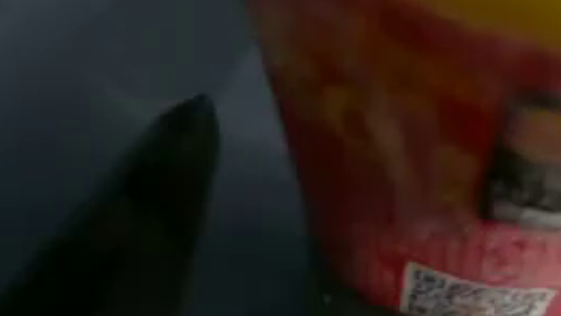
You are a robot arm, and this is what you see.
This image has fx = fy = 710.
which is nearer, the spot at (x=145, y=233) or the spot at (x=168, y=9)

the spot at (x=145, y=233)

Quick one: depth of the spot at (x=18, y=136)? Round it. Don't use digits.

twenty-eight centimetres

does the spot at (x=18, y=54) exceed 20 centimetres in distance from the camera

yes

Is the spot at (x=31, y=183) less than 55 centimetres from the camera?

yes

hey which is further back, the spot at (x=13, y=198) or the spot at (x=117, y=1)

the spot at (x=117, y=1)

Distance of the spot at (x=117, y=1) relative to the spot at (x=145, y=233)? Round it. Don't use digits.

twenty-three centimetres

